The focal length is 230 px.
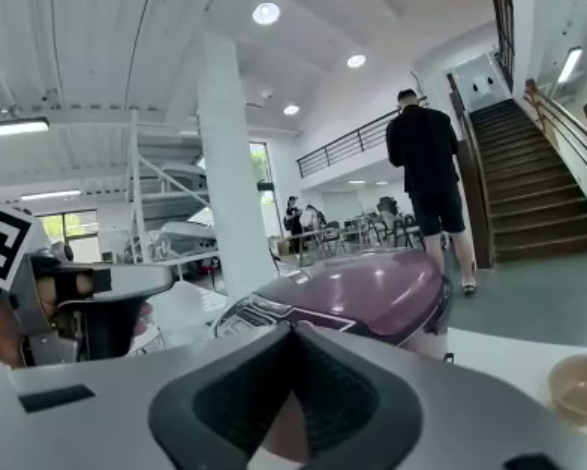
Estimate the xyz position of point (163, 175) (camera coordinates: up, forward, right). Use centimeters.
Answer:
(35.7, 127.1, -81.0)

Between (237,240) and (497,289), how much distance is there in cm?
199.5

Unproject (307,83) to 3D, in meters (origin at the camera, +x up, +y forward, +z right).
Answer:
(5.358, 6.962, 0.495)

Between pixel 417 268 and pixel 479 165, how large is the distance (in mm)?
3910

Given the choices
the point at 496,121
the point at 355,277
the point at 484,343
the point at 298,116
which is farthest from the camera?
the point at 298,116

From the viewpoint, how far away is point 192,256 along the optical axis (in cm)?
136.9

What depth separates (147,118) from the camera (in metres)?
2.365

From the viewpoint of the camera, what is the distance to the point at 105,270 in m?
0.161

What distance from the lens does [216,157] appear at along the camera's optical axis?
132.1 cm

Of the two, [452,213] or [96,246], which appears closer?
[452,213]

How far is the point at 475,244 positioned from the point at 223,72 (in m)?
2.702

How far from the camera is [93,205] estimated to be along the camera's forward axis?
441.6 centimetres

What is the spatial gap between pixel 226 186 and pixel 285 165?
7140 mm

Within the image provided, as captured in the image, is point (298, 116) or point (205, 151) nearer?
point (205, 151)

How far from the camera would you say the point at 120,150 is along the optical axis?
3140 mm

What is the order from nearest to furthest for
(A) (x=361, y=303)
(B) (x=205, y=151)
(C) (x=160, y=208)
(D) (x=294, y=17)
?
(A) (x=361, y=303), (B) (x=205, y=151), (C) (x=160, y=208), (D) (x=294, y=17)

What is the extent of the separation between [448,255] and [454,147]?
1.871 metres

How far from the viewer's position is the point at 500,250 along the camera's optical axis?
185.5cm

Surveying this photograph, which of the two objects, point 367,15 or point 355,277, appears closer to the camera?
point 355,277

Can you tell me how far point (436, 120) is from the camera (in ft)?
4.524

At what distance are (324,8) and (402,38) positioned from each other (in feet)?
8.511

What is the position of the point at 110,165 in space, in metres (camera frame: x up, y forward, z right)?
(1.263, 3.518, -3.522)

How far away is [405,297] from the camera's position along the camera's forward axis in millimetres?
228
